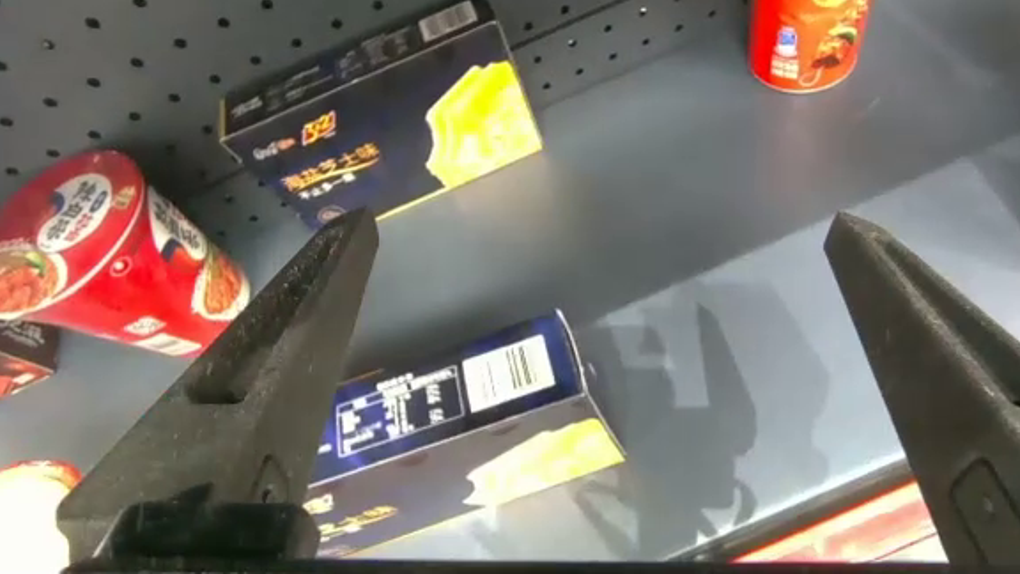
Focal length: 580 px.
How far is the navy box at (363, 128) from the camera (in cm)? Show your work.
True size ≈ 15.7 cm
Edges: (254, 174), (513, 67)
Size in pixels = sqrt((513 - 254)^2 + (174 - 67)^2) = 280 px
Depth = focal length * true size / size in pixels = 580 * 15.7 / 280 = 32.5 cm
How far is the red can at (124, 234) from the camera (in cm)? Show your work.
True size ≈ 8.8 cm
Edges: (104, 335), (137, 170)
Size in pixels = sqrt((137 - 104)^2 + (335 - 170)^2) = 168 px
Depth = focal length * true size / size in pixels = 580 * 8.8 / 168 = 30.4 cm
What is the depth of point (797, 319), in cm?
29.4
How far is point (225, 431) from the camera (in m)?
0.071
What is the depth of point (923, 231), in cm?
30.6
